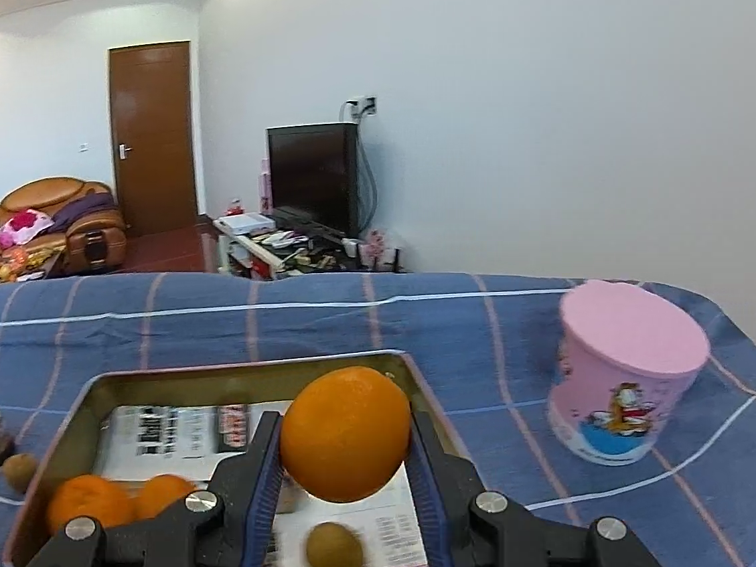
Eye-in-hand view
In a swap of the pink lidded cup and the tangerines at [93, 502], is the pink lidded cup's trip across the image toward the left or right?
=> left
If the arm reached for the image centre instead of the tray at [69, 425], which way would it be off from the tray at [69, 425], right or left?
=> right
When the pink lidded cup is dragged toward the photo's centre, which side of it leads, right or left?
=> left
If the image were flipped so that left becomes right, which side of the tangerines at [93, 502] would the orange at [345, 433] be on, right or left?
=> left
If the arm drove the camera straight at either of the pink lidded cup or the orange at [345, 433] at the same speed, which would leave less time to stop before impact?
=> the orange
